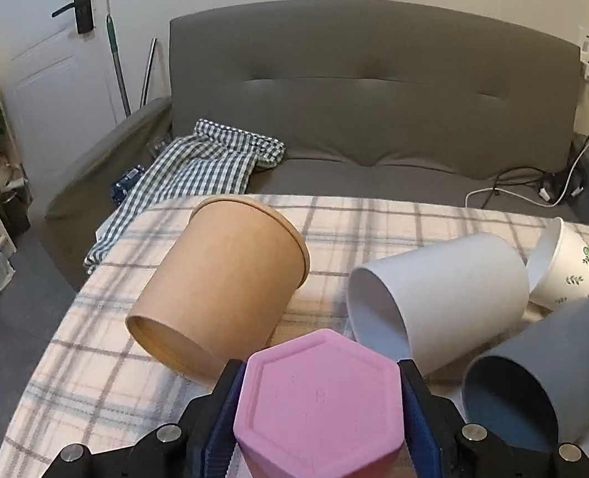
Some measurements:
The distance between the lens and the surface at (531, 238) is 29.2 cm.
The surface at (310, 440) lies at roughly 7.8 cm from the camera.
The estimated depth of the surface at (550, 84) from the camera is 64.4 cm.
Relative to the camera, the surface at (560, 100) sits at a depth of 65.3 cm.
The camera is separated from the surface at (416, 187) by 77.4 cm.
